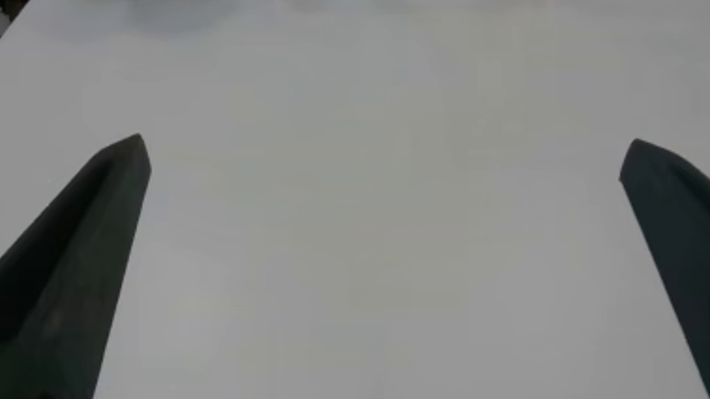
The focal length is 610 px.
**Question:** If I'm looking through this camera, how far away is the surface at (392,197)?
Options: 318 mm | 480 mm | 726 mm
**Answer:** 318 mm

**Question:** When you look at this picture and think about how far things are from the camera, which would you say is nearer, the surface at (47,145) or the surface at (394,345)?
Options: the surface at (47,145) | the surface at (394,345)
**Answer:** the surface at (394,345)

**Question:** What is the Euclidean distance between the surface at (392,197) and the surface at (285,300)?
Options: 49 mm | 83 mm | 140 mm
**Answer:** 83 mm

